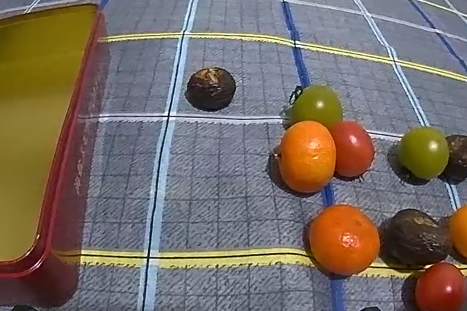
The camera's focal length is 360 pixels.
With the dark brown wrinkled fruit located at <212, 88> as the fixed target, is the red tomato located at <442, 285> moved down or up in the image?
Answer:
up
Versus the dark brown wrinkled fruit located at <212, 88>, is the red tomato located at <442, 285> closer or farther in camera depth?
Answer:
closer
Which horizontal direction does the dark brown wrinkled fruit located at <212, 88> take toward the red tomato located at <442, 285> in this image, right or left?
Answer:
right
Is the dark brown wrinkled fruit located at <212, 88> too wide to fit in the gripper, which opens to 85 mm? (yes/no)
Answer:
no
